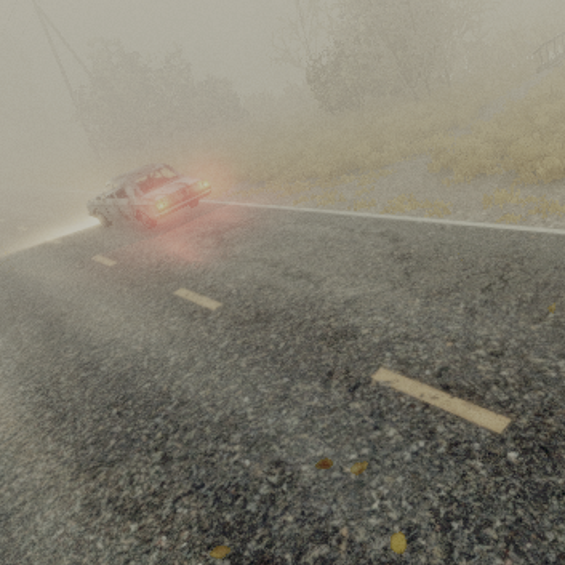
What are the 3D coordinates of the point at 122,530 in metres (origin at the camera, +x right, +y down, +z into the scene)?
(-1.30, 2.07, 4.76)

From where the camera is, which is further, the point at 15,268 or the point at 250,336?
the point at 15,268

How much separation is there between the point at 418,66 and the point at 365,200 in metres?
11.7

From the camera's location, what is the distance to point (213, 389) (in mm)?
6083

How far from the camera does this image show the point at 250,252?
991 centimetres

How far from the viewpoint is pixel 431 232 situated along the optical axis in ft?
26.3

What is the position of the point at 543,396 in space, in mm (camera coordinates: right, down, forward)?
(2198, 949, 4097)

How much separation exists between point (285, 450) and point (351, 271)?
3.46 m

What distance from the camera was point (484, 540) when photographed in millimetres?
3291

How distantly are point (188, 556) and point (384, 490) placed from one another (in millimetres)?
1581

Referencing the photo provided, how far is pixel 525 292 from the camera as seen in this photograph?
18.2 ft

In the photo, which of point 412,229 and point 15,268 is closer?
point 412,229

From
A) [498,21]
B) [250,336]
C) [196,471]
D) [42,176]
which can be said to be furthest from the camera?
[42,176]

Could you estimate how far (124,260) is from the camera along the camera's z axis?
1224 cm

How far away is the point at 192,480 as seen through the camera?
4918 millimetres

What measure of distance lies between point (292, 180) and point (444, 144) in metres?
4.98

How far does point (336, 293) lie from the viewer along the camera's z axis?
711cm

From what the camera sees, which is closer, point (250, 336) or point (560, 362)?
point (560, 362)

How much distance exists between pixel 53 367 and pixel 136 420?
110 inches

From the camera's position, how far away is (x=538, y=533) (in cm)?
317

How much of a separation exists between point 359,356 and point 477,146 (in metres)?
8.47

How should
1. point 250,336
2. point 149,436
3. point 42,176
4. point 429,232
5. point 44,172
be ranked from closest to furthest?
point 149,436 → point 250,336 → point 429,232 → point 42,176 → point 44,172

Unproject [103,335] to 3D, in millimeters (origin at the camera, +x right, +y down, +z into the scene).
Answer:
(-2738, 786, 8683)
